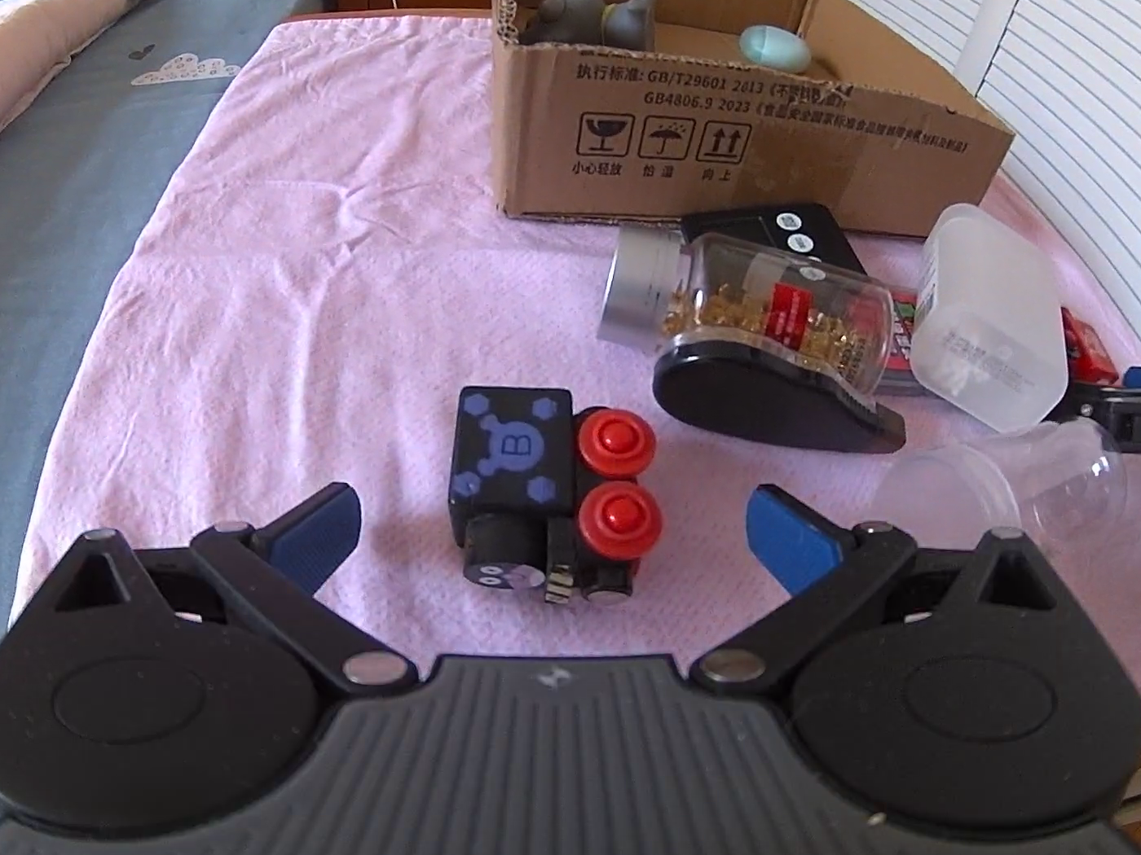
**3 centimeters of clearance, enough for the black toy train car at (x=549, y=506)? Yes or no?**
no

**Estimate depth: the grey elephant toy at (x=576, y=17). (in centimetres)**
29

